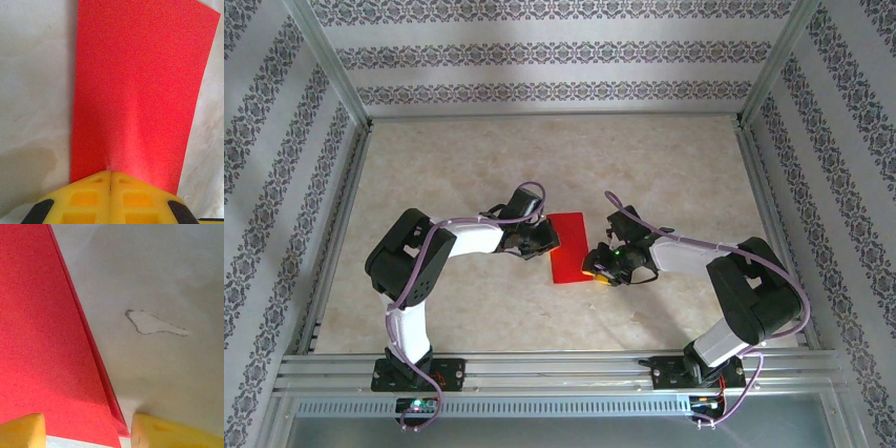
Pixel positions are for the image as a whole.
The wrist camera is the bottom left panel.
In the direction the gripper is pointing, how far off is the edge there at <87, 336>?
Along the gripper's pointing direction, the edge there at <87, 336> lies ahead of the fingertips by 0.3 in.
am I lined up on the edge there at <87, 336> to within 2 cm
Nope.
